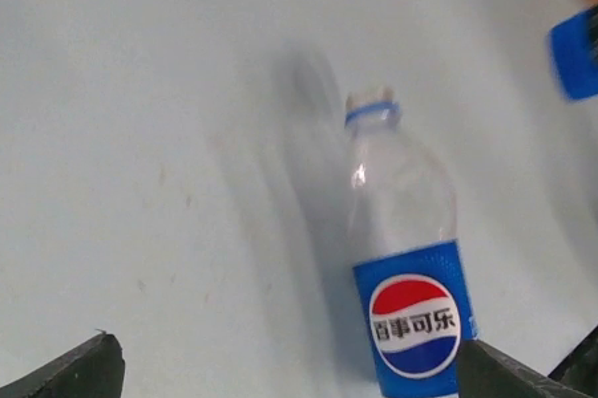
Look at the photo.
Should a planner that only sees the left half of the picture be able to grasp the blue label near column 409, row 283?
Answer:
No.
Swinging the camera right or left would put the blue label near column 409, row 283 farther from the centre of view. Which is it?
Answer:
Left.
